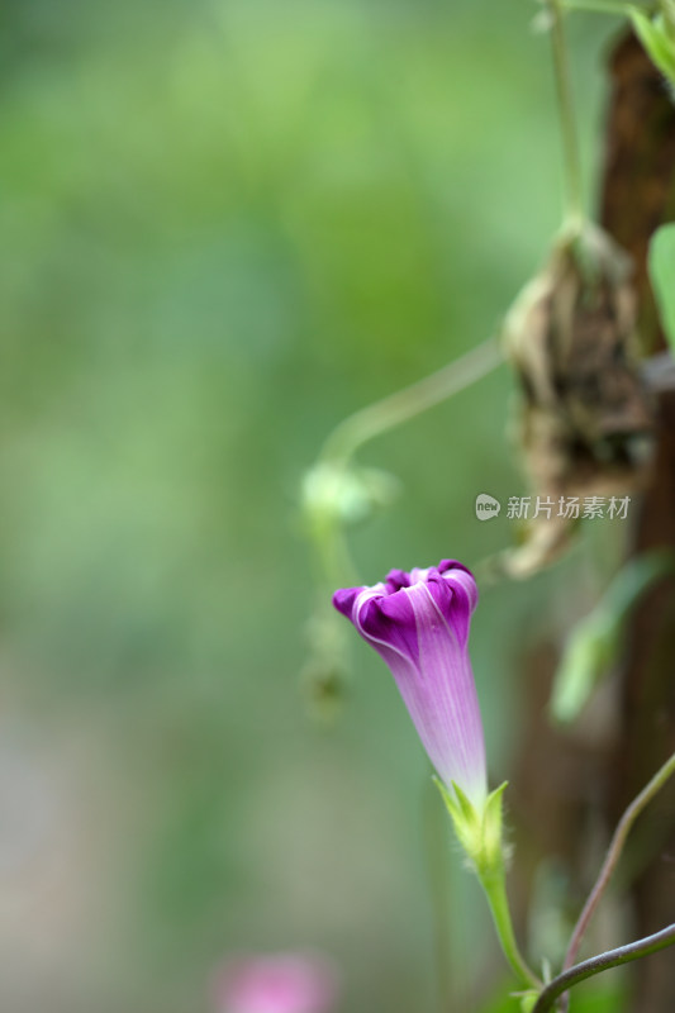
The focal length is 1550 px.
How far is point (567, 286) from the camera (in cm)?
36.5
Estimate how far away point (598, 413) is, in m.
0.372
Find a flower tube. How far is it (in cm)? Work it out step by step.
Pixel: (429, 661)
Edge pixels: (399, 570), (478, 805)
Size in the image = √((478 - 399)² + (805 - 570)²) = 248 px
Real size ≈ 4.2 cm
Depth = focal length × real size / size in the image = 1550 × 4.2 / 248 = 26.2 cm
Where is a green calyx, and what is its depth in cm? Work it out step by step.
Pixel: (478, 827)
Edge pixels: (454, 781), (497, 871)
Size in the image = √((497 - 454)² + (871 - 781)²) = 100 px
Real size ≈ 1.7 cm
Depth = focal length × real size / size in the image = 1550 × 1.7 / 100 = 26.4 cm
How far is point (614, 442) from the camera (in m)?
0.377
